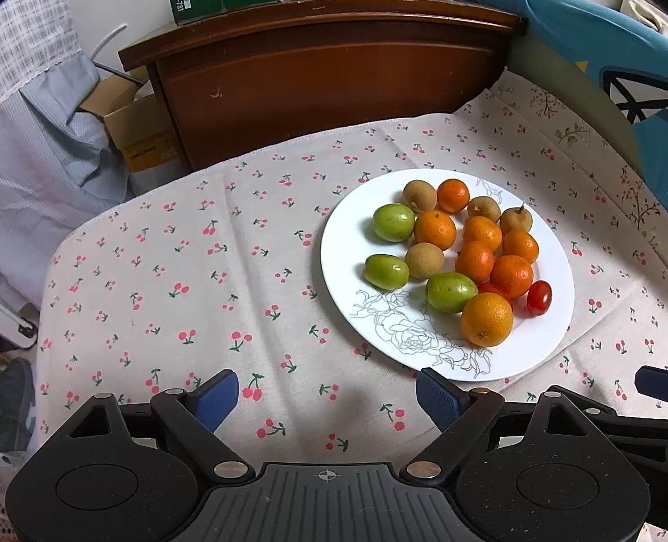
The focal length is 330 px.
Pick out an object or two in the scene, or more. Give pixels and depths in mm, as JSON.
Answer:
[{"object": "plate", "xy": [341, 255], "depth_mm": 241}]

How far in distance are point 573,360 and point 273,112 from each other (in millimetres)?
402

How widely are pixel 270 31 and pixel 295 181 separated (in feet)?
0.586

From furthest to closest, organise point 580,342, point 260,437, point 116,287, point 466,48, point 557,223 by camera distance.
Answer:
point 466,48 > point 557,223 > point 116,287 > point 580,342 > point 260,437

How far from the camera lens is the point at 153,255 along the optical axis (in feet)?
0.882

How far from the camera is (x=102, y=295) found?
9.63 inches

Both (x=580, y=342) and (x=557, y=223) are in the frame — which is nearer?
(x=580, y=342)

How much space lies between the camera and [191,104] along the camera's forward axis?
13.08 inches

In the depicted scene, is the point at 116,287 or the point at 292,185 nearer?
the point at 116,287

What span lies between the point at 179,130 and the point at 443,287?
35.8cm

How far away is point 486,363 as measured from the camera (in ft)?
0.599

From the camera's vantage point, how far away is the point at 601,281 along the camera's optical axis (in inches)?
8.92

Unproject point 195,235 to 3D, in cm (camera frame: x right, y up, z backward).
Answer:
(-12.5, 3.4, -27.9)

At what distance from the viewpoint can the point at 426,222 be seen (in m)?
0.235

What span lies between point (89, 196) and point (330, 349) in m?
0.503

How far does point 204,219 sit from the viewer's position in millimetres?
290

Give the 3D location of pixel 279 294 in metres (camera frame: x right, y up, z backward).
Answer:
(-0.039, -0.017, -0.236)

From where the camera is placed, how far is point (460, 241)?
0.824ft
